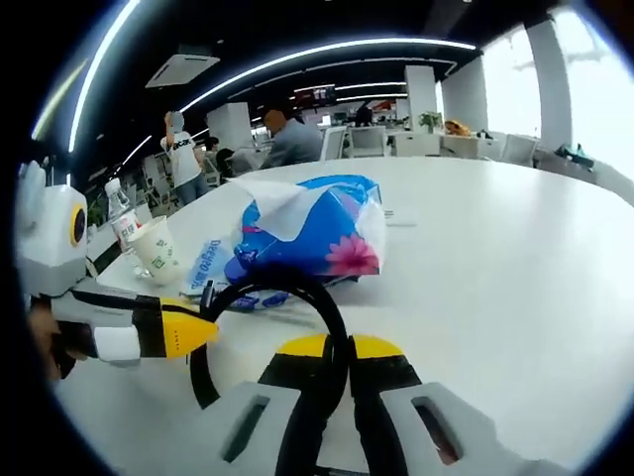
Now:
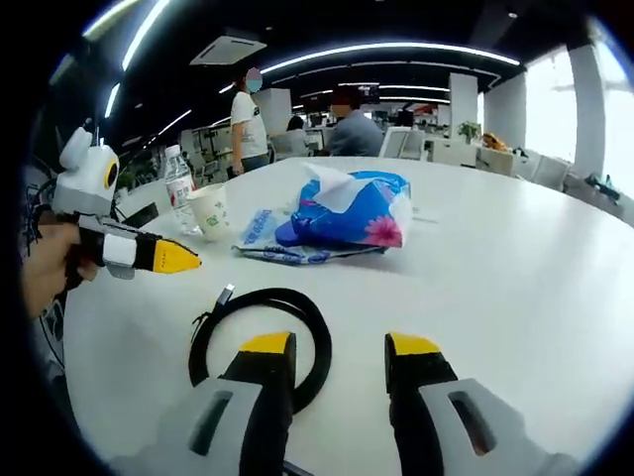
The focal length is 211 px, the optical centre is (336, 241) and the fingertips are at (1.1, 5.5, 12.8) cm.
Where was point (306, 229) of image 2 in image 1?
[254, 264]
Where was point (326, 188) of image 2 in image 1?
[271, 209]
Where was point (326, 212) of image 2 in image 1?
[273, 241]
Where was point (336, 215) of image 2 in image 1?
[285, 244]
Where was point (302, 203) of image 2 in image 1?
[246, 231]
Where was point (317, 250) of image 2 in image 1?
[273, 289]
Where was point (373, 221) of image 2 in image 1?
[336, 245]
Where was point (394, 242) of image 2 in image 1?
[368, 269]
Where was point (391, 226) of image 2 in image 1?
[362, 250]
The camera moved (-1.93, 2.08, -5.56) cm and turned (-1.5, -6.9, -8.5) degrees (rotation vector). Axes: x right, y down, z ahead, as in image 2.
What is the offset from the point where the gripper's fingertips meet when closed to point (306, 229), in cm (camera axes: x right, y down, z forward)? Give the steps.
Match in image 1: (254, 264)
Lens distortion: too large to triangulate
Estimated depth ≈ 24.4 cm
Right of the camera = (x - centre x) · depth / focal length = (306 - 336) · 24.4 / 211 = -3.5 cm
Down from the camera = (y - centre y) · depth / focal length = (229 - 241) · 24.4 / 211 = -1.4 cm
From the fingertips = (right, down, depth) - fingertips = (-3.5, -1.4, 24.4) - (1.1, 5.5, 12.8) = (-4.6, -6.9, 11.6) cm
If I closed now, would that point be between the fingertips? no
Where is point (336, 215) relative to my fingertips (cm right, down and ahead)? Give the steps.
Match in image 1: (285, 244)
Lens distortion: small
Corrected for the turn = (285, 244) rotated by (1.5, 6.9, 8.5) degrees = (312, 233)
Parallax in x = 312 - 336 = -24 px
Pixels from centre = 312 - 336 = -24 px
Depth = (focal length · move right - pixels from centre · move ahead) / parallax = (211 · (-1.93) - (-24) · (-5.56)) / (-24) = (-407.23 - 133.44) / (-24) = -540.67 / (-24) = 22.5 cm
Right of the camera = (x - centre x) · depth / focal length = (336 - 336) · 22.5 / 211 = 0.0 cm
Down from the camera = (y - centre y) · depth / focal length = (215 - 241) · 22.5 / 211 = -2.8 cm
From the fingertips = (right, down, depth) - fingertips = (0.0, -2.8, 22.5) - (1.1, 5.5, 12.8) = (-1.1, -8.3, 9.7) cm
If I closed now, would that point be between the fingertips? no
